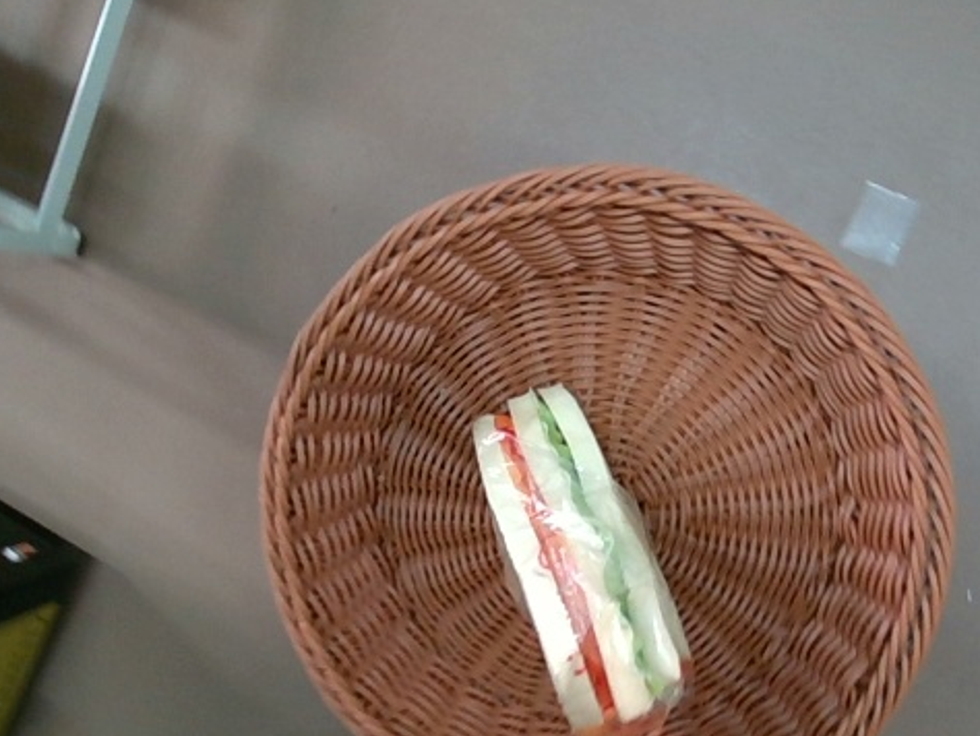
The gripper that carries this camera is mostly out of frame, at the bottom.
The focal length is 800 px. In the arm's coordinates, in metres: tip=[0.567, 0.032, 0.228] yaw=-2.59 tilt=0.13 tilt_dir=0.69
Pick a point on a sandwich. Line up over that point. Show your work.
Sandwich: pixel (575, 559)
Where the gripper would land: (608, 533)
Error right in the picture ≈ -0.011 m
Error up in the picture ≈ -0.008 m
Picture right, in the arm's axes = (cos(yaw), sin(yaw)) = (cos(-2.59), sin(-2.59)) = (-0.852, -0.524)
Picture up, in the arm's axes = (-sin(yaw), cos(yaw)) = (0.524, -0.852)
Move = error right · picture right + error up · picture up = -0.011 · (-0.852, -0.524) + (-0.008) · (0.524, -0.852) = (0.005, 0.013) m
Target = tip + move = (0.567, 0.032) + (0.005, 0.013) = (0.572, 0.045) m
Distance to move = √(0.005² + 0.013²) = 0.014 m
Lined up already (within 0.02 m)? 0.014 < 0.02, so yes
